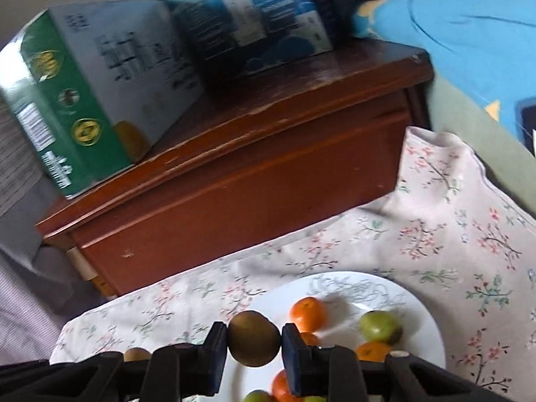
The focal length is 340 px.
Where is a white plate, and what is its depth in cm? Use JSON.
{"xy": [349, 294], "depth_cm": 29.7}
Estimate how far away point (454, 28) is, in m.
0.180
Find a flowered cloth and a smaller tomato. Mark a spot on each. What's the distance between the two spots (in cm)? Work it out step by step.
Flowered cloth: pixel (527, 323), depth ≈ 18.9 cm
Smaller tomato: pixel (309, 315), depth ≈ 27.8 cm
Difference in the image plane ≈ 15.9 cm
Depth difference = 27.8 - 18.9 = 8.9 cm
Total distance = √(difference in the image plane² + depth difference²) = √(15.9² + 8.9²) = 18.2 cm
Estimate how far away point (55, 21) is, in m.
0.230
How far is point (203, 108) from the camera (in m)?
0.415
